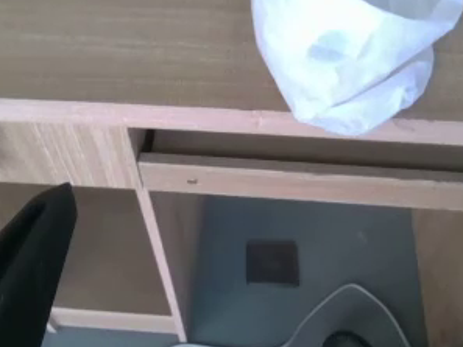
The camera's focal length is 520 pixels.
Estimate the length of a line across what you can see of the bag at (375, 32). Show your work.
Real span ≈ 15.7 cm
Edge pixels: (254, 32), (446, 32)
Span in the image = 446 - 254 = 192 px
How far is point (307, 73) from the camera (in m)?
0.38
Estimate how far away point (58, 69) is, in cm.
47.7
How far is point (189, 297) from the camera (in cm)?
105.9
